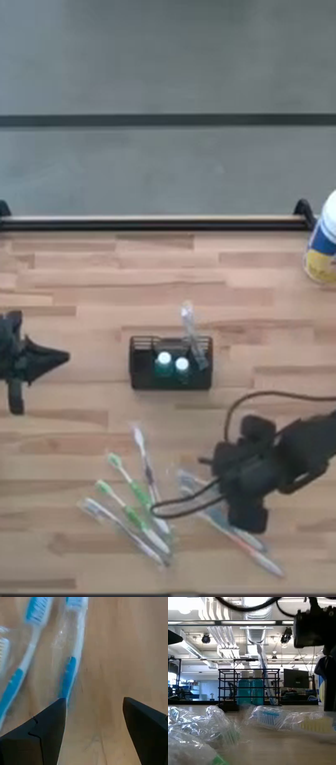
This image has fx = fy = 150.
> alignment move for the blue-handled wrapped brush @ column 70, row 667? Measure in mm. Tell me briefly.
Approximately 20 mm to the left and 24 mm up.
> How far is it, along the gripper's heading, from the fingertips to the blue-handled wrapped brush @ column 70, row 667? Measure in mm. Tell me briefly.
Something like 16 mm.
